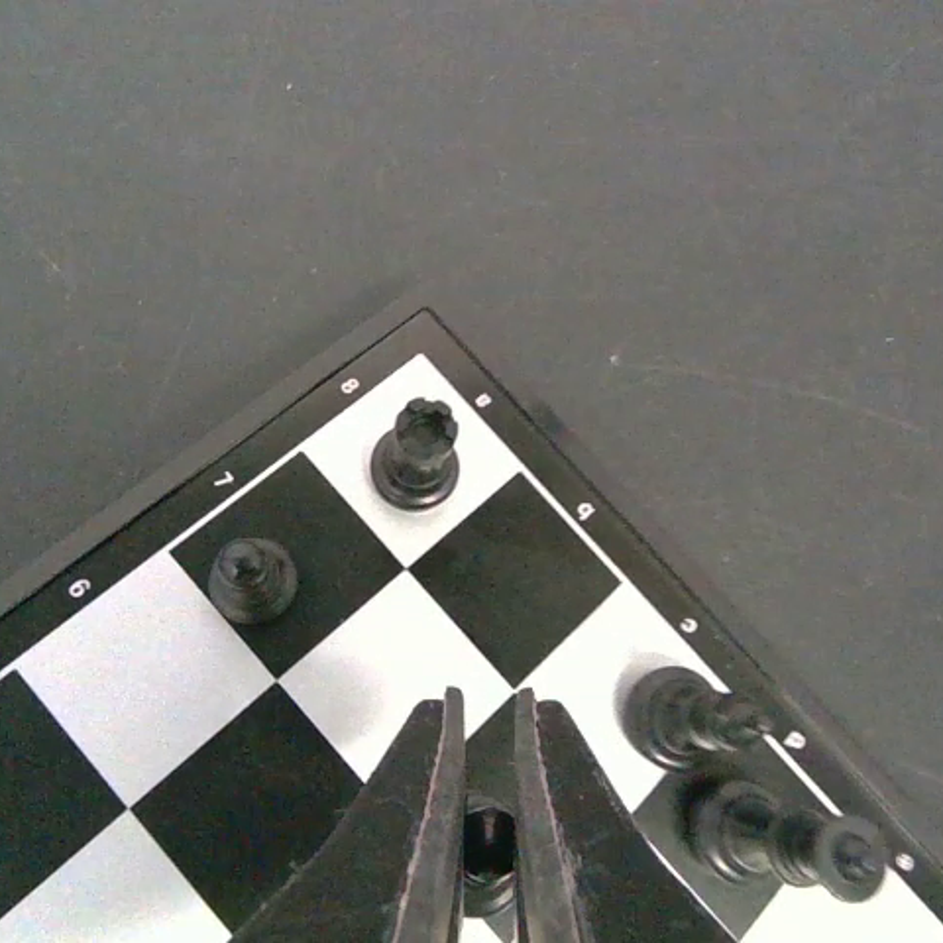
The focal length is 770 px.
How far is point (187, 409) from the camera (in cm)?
16.7
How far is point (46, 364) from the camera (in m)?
0.164
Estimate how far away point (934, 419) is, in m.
0.205
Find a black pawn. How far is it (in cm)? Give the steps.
Pixel: (252, 588)
Edge pixels: (209, 581), (297, 581)
Apparent size = 297 − 209 = 88 px
Real size ≈ 1.5 cm
Depth = focal length × real size ÷ apparent size = 770 × 1.5 ÷ 88 = 13.1 cm
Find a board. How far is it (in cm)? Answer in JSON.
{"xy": [107, 761], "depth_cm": 13.1}
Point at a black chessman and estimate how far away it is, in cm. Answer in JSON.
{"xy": [741, 830], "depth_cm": 13.6}
